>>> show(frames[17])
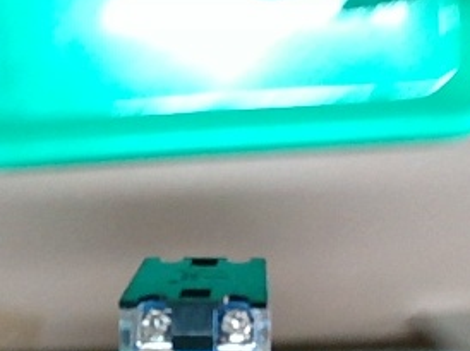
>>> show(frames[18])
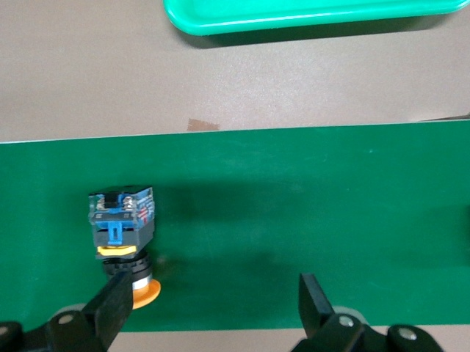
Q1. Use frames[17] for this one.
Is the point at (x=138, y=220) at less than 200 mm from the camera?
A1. No.

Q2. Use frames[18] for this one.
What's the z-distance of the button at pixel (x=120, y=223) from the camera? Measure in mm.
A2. The z-distance from the camera to the button at pixel (x=120, y=223) is 172 mm.

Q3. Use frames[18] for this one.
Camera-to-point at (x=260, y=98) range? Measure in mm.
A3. The depth at the point at (x=260, y=98) is 261 mm.

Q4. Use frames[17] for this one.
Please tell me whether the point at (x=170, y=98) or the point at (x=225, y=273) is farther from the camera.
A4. Between the point at (x=170, y=98) and the point at (x=225, y=273), the one lying at greater depth is the point at (x=170, y=98).

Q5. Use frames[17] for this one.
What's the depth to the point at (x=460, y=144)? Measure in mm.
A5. The point at (x=460, y=144) lies at roughly 307 mm from the camera.

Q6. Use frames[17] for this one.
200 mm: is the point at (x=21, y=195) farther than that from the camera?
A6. Yes.

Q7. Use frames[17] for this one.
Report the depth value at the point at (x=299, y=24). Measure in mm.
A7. The point at (x=299, y=24) sits 300 mm from the camera.

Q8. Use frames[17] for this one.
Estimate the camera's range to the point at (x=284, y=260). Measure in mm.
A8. Along the camera's viewing axis, the point at (x=284, y=260) is 312 mm out.

